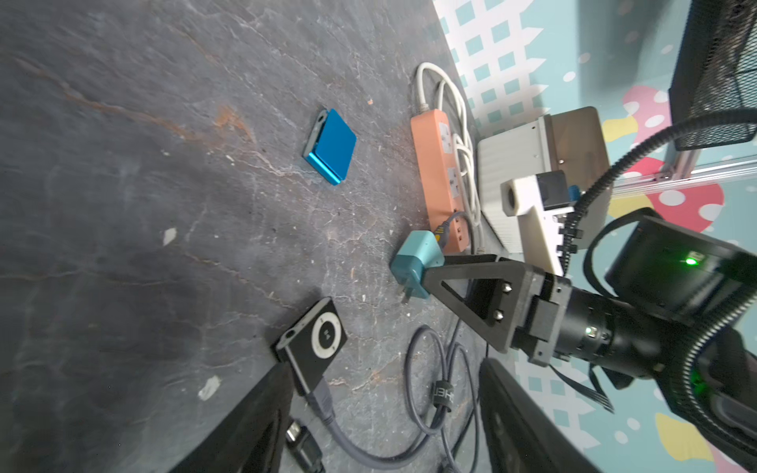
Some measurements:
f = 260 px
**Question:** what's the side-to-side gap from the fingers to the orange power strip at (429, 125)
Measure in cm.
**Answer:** right by 5.4 centimeters

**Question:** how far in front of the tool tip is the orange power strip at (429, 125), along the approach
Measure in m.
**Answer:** approx. 0.250 meters

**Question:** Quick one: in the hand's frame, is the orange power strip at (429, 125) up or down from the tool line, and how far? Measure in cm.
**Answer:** up by 5.2 centimeters

